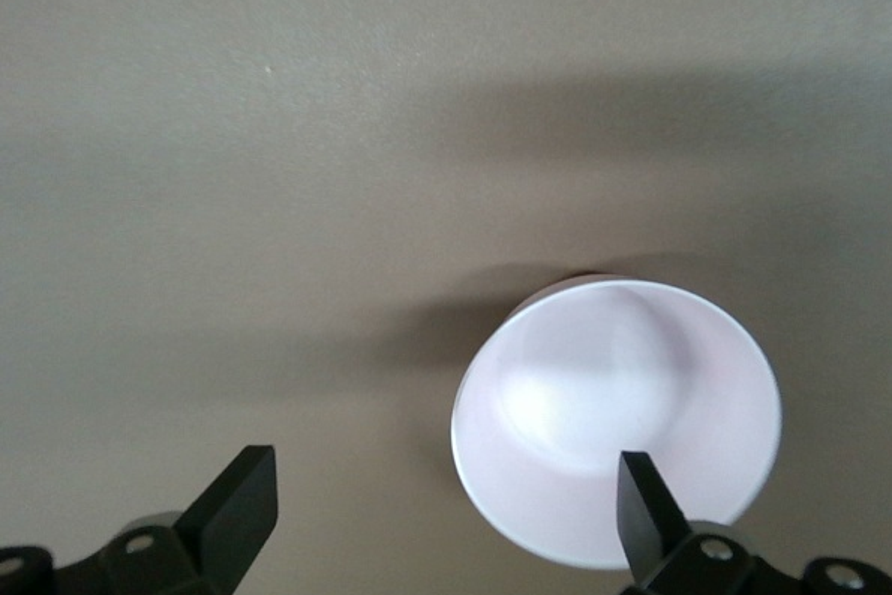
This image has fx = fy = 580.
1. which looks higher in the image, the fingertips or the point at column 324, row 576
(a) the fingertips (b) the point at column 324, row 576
a
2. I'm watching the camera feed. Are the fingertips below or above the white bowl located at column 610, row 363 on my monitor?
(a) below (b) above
a
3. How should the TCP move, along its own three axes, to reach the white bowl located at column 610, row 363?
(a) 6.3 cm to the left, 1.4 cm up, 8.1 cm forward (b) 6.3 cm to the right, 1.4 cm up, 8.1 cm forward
b
